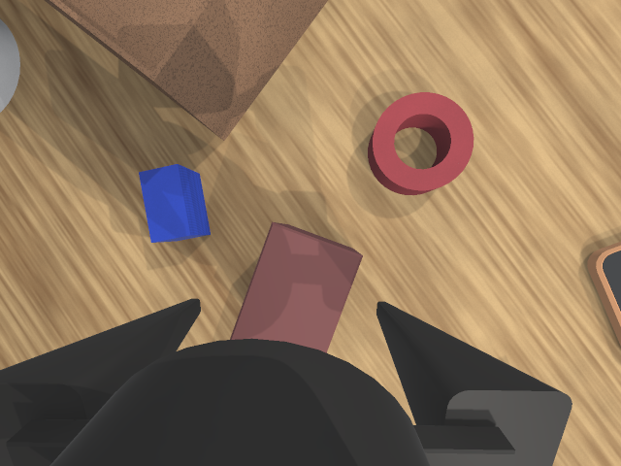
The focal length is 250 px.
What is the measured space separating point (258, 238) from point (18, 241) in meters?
0.184

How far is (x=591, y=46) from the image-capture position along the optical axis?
15.2cm

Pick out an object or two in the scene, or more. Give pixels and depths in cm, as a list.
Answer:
- block [297, 288]: 11.7 cm

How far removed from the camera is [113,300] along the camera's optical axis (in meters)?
0.179

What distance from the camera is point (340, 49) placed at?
16.5 cm

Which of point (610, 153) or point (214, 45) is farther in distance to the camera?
point (610, 153)

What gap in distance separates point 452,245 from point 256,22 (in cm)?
17.1

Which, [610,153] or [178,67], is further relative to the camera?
[610,153]

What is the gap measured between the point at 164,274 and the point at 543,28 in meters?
0.297

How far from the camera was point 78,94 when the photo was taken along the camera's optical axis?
180 millimetres

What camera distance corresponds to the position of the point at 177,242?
0.573ft

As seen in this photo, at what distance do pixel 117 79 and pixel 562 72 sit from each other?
0.297m

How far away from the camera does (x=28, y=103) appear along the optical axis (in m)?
0.183

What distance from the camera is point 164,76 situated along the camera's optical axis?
10.5 cm

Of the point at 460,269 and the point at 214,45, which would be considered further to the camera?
the point at 460,269

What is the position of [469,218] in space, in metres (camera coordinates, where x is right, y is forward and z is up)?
(0.103, 0.159, 0.009)

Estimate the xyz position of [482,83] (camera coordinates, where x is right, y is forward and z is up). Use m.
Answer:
(0.110, 0.158, 0.095)

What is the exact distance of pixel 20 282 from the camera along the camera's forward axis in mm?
185
